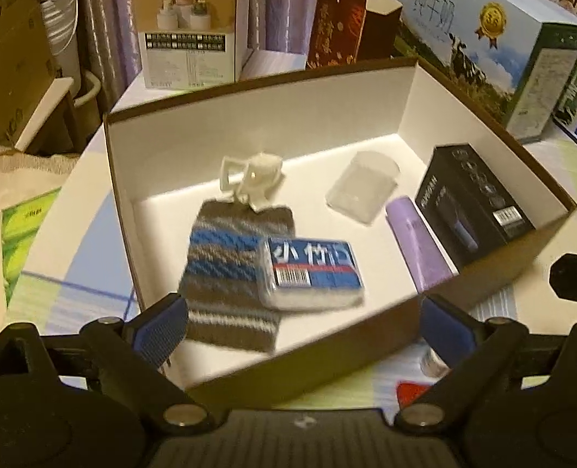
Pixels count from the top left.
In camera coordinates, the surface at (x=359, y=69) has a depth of 392 mm.
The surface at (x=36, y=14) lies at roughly 933 mm from the camera.
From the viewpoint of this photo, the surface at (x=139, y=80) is 543 mm away.
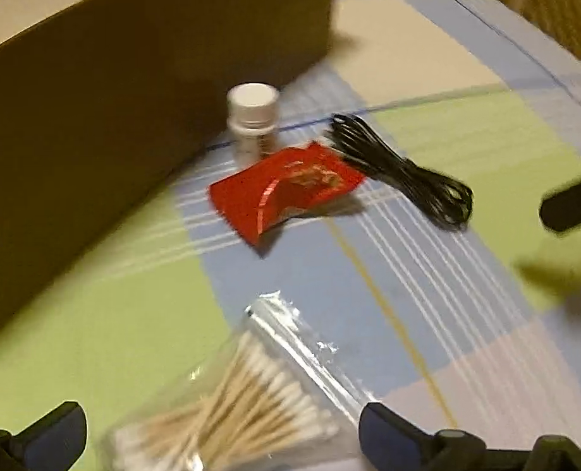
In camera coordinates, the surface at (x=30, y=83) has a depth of 150 mm.
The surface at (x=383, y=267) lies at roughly 231 mm from the camera.
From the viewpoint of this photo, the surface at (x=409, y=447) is 105 mm away.
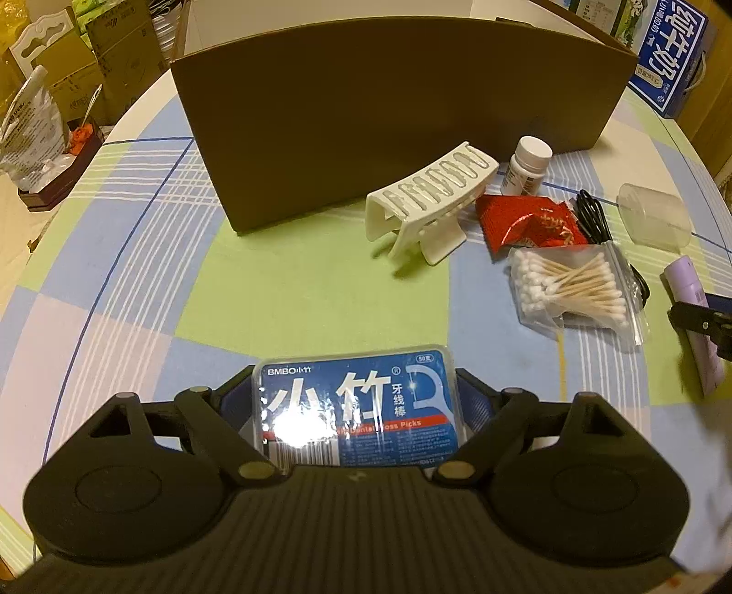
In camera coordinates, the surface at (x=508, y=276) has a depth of 194 mm.
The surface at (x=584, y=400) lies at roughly 79 mm from the camera.
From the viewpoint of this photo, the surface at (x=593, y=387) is 158 mm away.
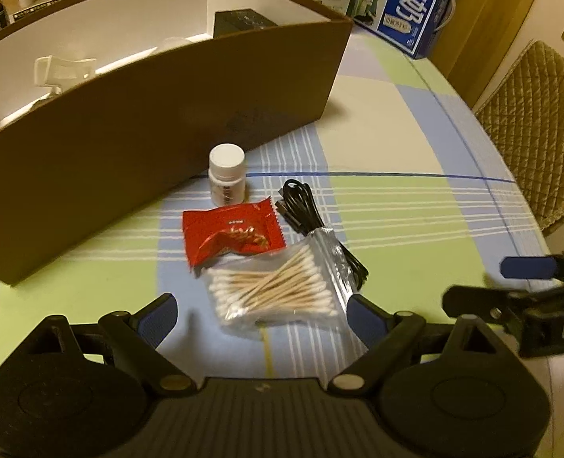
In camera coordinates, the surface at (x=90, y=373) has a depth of 54 mm.
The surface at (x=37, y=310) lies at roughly 156 mm from the camera.
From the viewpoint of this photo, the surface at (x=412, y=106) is 356 mm away.
